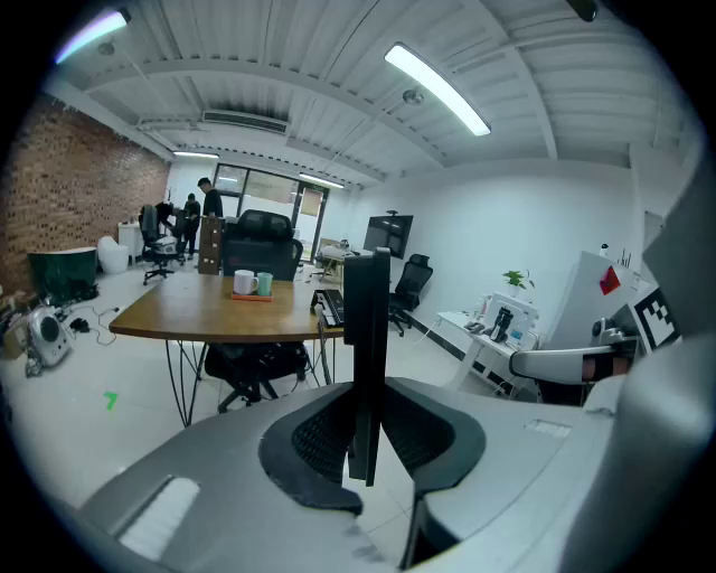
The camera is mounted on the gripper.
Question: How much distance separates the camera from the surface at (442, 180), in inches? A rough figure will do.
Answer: about 83 inches

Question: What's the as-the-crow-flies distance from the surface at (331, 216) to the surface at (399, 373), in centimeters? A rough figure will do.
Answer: about 434 centimeters

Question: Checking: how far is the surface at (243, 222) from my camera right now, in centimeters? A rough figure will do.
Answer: about 80 centimeters

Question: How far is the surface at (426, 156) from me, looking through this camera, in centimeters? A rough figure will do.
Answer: about 198 centimeters

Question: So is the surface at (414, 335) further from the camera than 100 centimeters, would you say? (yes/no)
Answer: yes

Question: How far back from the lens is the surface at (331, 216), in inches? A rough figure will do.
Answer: about 178 inches

